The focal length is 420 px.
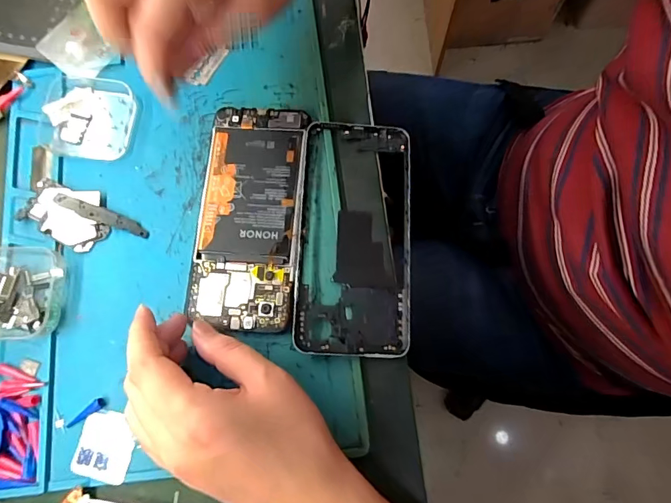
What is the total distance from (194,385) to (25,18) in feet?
1.12

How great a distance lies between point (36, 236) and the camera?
30.1 centimetres

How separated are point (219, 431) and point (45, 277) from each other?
18.8cm

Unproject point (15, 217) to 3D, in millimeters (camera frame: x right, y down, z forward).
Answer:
(-233, -25, 304)

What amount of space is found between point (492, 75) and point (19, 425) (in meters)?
1.36

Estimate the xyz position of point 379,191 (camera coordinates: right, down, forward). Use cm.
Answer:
(3.2, -4.4, 30.9)

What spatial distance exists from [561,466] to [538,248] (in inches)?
32.32

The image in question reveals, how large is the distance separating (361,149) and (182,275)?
0.526 ft

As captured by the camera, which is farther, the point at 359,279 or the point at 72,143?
the point at 72,143

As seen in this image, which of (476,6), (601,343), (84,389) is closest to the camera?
(84,389)

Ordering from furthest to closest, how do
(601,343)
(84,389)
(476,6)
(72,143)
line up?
(476,6) → (601,343) → (72,143) → (84,389)

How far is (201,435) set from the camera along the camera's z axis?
0.20 meters

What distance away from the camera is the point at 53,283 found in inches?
11.58

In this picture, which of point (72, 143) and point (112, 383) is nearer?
point (112, 383)

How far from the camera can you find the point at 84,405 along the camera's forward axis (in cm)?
27.8

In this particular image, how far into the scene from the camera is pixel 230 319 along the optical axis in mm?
282

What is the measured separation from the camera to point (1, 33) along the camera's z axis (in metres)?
0.34

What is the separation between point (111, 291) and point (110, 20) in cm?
17.3

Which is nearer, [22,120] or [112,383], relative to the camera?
[112,383]

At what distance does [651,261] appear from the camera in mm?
273

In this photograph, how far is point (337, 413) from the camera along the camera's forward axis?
10.75 inches

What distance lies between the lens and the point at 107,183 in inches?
12.38

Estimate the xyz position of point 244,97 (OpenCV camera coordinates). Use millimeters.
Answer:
(-71, -120, 326)
